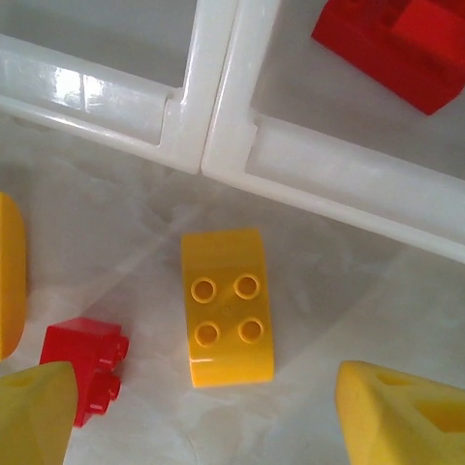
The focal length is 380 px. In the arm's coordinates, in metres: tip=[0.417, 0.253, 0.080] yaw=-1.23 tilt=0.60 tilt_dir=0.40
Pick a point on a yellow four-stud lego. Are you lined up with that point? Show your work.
Yellow four-stud lego: at (226, 306)
Spot straight below the gripper: (211, 351)
Gap right in the picture ≈ 0.006 m
Gap up in the picture ≈ 0.016 m
Picture right, in the arm's axes = (cos(yaw), sin(yaw)) = (cos(-1.23), sin(-1.23)) = (0.334, -0.942)
Picture up, in the arm's axes = (-sin(yaw), cos(yaw)) = (0.942, 0.334)
Move = gap right × picture right + gap up × picture up = 0.006 × (0.334, -0.942) + 0.016 × (0.942, 0.334) = (0.017, 0.000) m
Goal = tip + move = (0.417, 0.253) + (0.017, 0.000) = (0.434, 0.253) m
Distance to move = √(0.017² + 0.000²) = 0.017 m
Lined up (within 0.02 m)? 0.017 < 0.02, so yes
